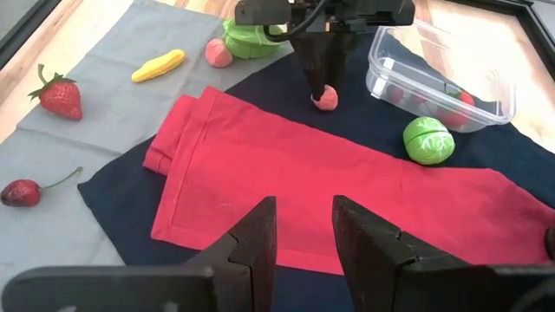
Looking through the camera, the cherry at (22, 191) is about 8.2in away.
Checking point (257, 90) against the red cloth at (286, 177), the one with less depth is the red cloth at (286, 177).
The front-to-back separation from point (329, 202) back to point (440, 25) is 8.2in.
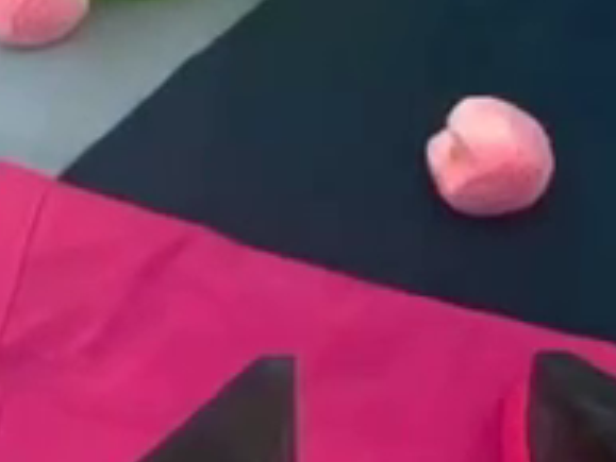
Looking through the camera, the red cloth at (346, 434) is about 9.1in away.
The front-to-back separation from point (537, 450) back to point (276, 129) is 6.7in.
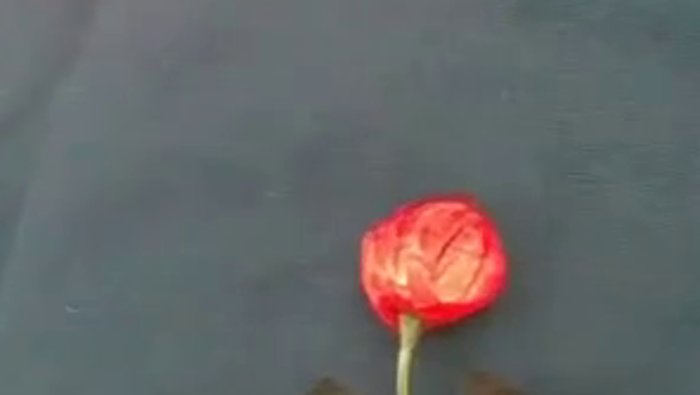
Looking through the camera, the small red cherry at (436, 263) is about 4.4in away.
